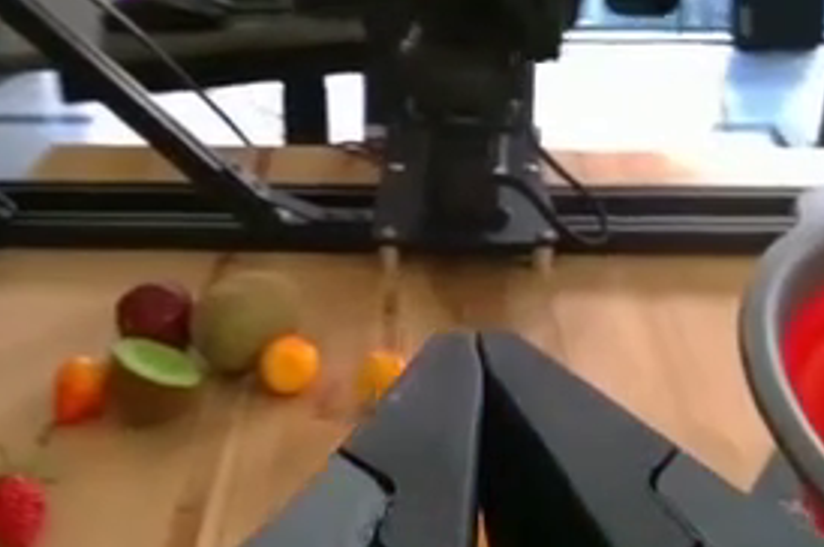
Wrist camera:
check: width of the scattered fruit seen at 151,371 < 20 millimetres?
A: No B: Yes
A
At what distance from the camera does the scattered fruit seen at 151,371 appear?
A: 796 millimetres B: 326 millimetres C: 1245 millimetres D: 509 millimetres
D
